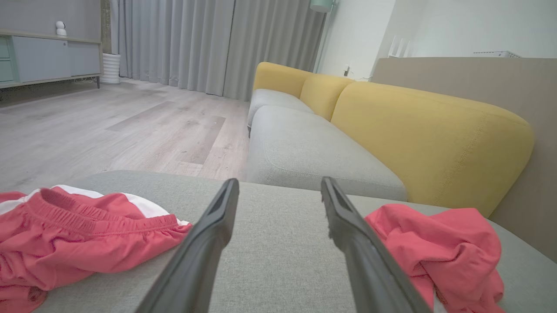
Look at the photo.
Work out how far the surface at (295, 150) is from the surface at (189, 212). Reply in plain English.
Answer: Looks like 20.0 in.
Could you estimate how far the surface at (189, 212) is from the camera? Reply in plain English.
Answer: Roughly 13.3 in.
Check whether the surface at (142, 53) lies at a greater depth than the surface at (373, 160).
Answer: yes
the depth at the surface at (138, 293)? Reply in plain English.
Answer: I'd say 8.4 in.
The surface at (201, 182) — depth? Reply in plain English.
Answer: Its depth is about 17.6 in.
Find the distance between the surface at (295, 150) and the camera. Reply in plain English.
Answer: The camera is 30.9 in from the surface at (295, 150).
